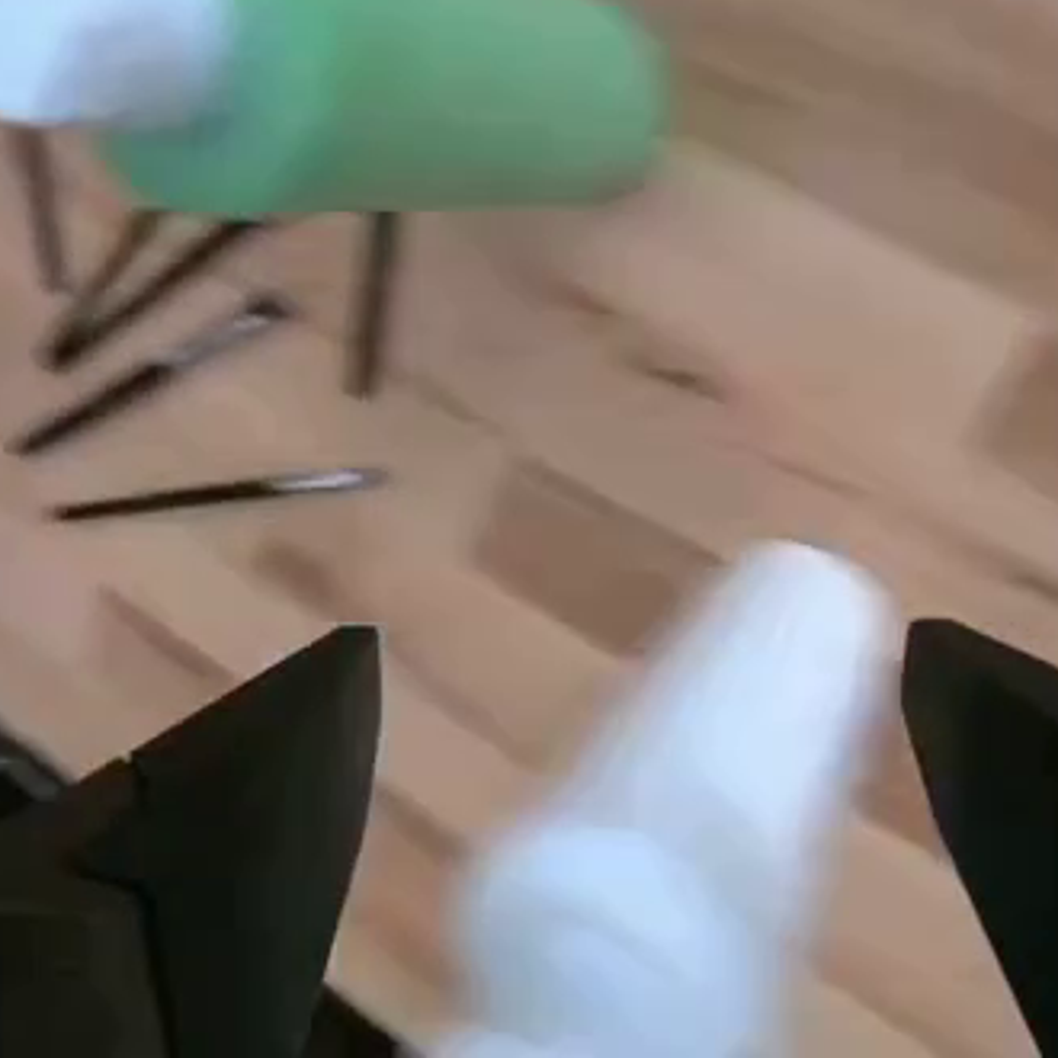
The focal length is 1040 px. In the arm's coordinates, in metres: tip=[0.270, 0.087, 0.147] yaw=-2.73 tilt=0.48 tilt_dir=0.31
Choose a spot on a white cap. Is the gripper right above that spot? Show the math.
White cap: at (75, 4)
Spot straight below the gripper: (919, 377)
Offset right in the picture ~ -0.069 m
Offset up in the picture ~ 0.066 m
Picture right, in the arm's axes = (cos(yaw), sin(yaw)) = (cos(-2.73), sin(-2.73)) = (-0.916, -0.400)
Picture up, in the arm's axes = (-sin(yaw), cos(yaw)) = (0.400, -0.916)
Move = offset right * picture right + offset up * picture up = -0.069 * (-0.916, -0.400) + 0.066 * (0.400, -0.916) = (0.090, -0.033) m
Target = tip + move = (0.270, 0.087) + (0.090, -0.033) = (0.360, 0.054) m
Length of the move = sqrt(0.090**2 + (-0.033)**2) = 0.096 m
Lined up (within 0.02 m)? 0.096 >= 0.02, so no
